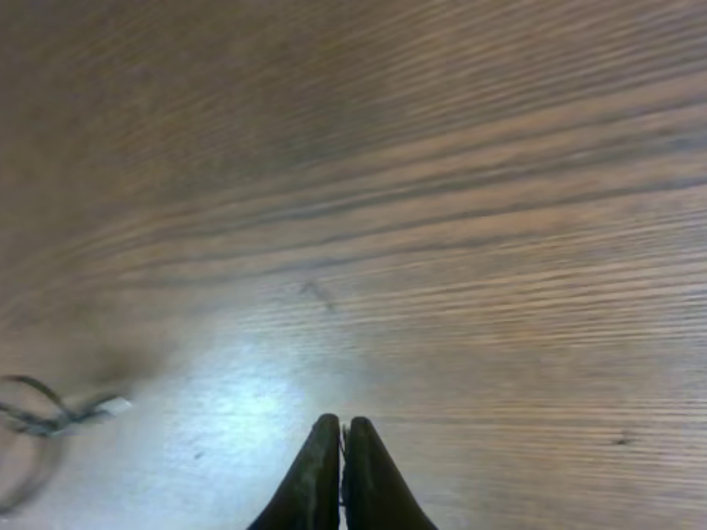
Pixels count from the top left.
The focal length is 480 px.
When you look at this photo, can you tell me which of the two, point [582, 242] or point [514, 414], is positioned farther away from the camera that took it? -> Point [514, 414] is deeper.
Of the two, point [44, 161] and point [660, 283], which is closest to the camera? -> Point [660, 283] is closer.
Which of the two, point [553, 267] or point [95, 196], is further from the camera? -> My answer is point [95, 196].
